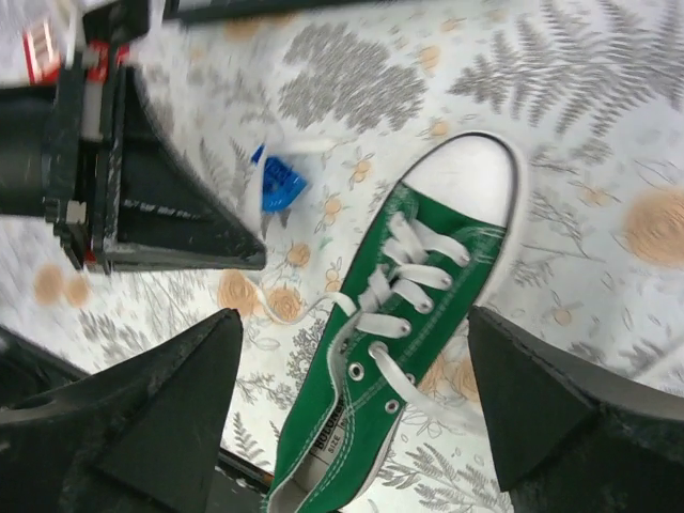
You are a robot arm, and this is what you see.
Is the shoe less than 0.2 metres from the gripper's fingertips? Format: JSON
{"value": true}
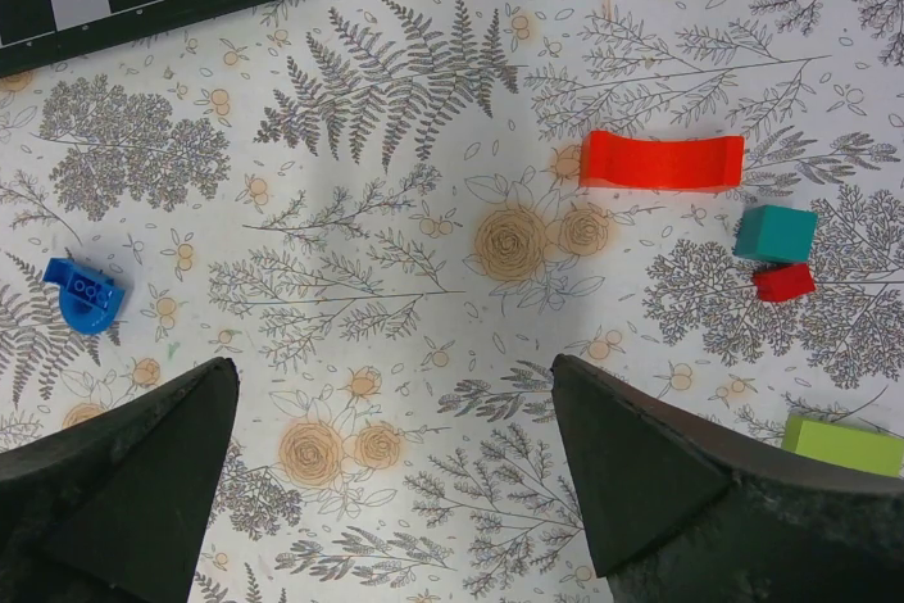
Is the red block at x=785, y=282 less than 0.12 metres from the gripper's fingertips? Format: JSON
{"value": false}
